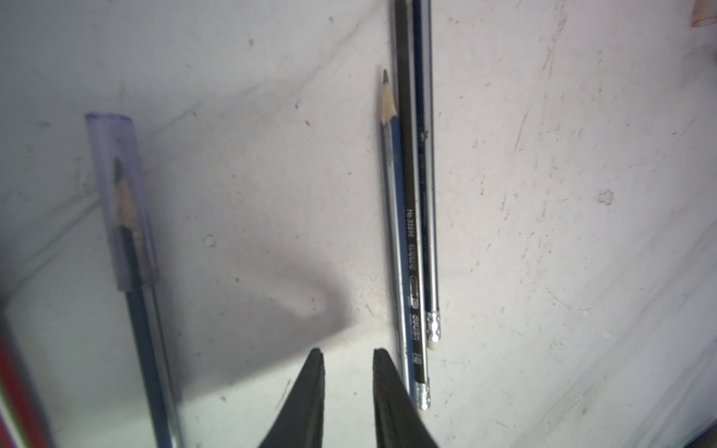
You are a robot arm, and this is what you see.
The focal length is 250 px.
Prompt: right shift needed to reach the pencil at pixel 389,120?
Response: Yes

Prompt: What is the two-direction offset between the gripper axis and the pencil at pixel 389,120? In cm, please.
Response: Move the gripper 1.4 centimetres to the right and 7.7 centimetres up.

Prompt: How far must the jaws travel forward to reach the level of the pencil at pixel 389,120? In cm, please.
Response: Something like 3.8 centimetres.

